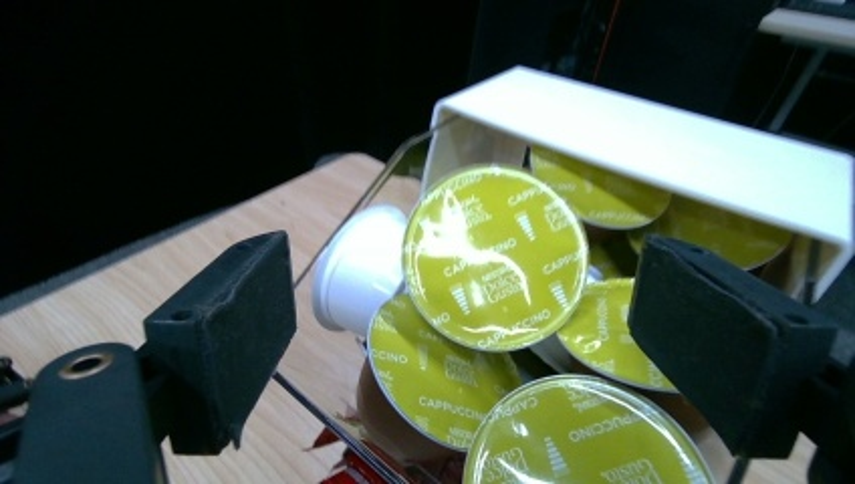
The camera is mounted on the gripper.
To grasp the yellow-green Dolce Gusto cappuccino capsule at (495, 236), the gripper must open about 2.0 in.
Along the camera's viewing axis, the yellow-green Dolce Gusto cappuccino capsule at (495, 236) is 4.9 in out.
